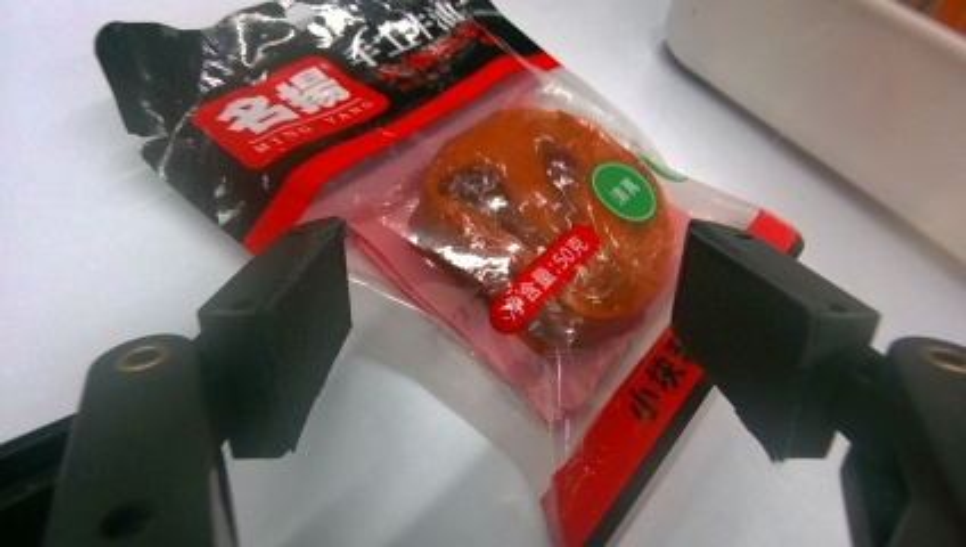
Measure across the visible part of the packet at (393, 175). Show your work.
Actual size ~ 15.0 cm
Endpoints: (199, 30), (697, 403)
Size in pixels = sqrt((697 - 199)**2 + (403 - 30)**2) = 622 px
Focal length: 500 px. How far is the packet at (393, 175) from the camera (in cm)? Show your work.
Depth = focal length * actual size / size in pixels = 500 * 15.0 / 622 = 12.1 cm
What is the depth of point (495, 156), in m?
0.116
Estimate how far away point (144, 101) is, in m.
0.111
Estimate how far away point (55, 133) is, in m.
0.126
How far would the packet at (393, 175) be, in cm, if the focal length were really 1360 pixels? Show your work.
Depth = focal length * actual size / size in pixels = 1360 * 15.0 / 622 = 32.8 cm
